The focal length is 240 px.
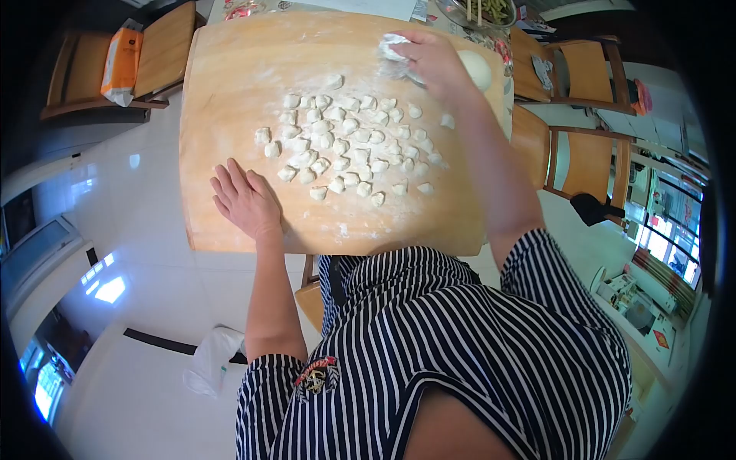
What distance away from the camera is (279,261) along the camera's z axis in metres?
0.382

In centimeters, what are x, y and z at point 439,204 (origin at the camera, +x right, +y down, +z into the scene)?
(17.3, -7.2, 47.9)

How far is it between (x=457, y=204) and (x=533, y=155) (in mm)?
746

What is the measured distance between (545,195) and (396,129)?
0.937 metres

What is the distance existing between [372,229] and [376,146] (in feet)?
0.552

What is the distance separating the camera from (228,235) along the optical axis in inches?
17.86

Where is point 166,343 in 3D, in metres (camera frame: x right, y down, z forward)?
(-1.307, 0.723, 1.077)

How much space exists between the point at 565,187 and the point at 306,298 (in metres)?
1.320

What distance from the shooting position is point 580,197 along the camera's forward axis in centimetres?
70.3

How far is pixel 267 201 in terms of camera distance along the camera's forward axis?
398 millimetres

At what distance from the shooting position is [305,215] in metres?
0.454

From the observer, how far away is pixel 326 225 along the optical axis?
0.470 m

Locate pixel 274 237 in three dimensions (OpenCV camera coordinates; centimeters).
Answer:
(-14.8, 0.0, 39.8)

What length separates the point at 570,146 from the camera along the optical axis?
2.288 ft

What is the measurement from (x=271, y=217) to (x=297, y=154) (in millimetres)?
125

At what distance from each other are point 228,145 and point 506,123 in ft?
2.114

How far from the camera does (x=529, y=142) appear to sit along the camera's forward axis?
794 mm

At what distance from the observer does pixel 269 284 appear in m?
0.340
